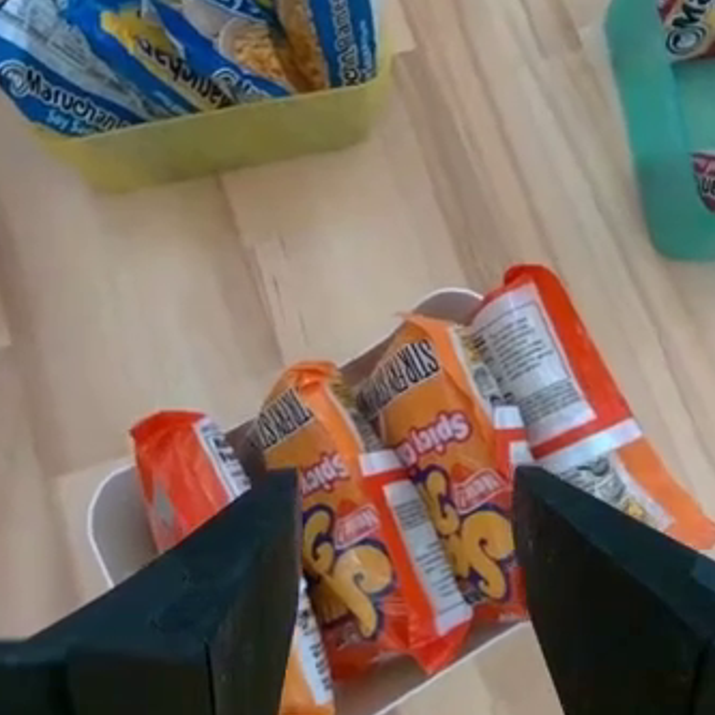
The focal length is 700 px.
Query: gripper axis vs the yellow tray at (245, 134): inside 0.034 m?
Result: No
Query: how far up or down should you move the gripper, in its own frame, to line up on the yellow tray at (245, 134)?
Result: Up 0.045 m.
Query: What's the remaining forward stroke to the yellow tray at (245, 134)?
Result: Approximately 0.291 m.
